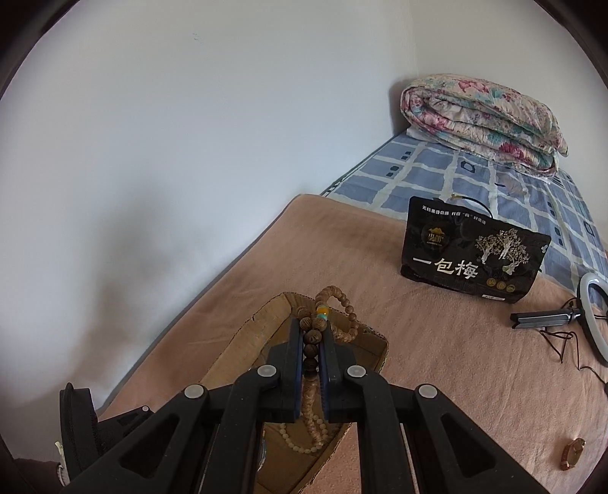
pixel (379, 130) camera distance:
76.4 centimetres
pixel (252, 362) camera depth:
31.7 centimetres
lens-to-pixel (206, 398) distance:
6.3 centimetres
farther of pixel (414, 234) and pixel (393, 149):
pixel (393, 149)
